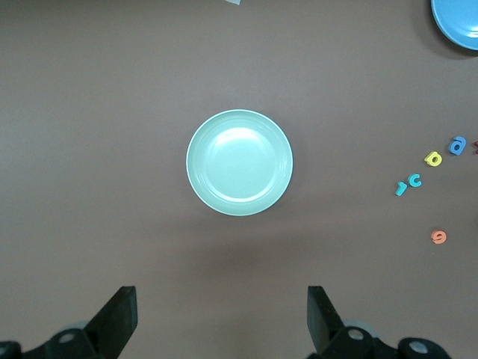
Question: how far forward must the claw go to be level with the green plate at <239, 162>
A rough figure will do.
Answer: 40 cm

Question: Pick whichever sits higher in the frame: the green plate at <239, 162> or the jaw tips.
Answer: the green plate at <239, 162>

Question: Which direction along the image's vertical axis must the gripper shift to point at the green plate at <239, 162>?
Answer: up

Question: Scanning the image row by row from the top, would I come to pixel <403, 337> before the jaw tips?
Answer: no

